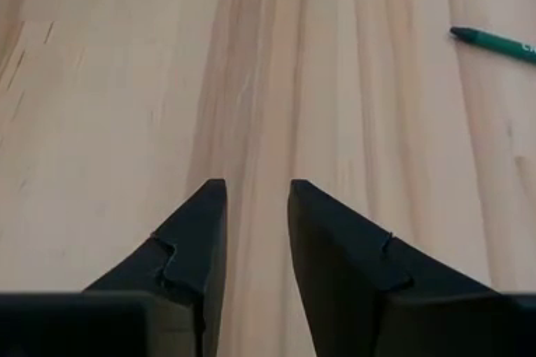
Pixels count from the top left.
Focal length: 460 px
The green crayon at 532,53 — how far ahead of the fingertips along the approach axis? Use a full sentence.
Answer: Along the tool axis, the green crayon at 532,53 sits beyond the tool tip by 15.7 cm.
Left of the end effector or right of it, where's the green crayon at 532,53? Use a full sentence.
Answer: The green crayon at 532,53 is positioned to the gripper's right.
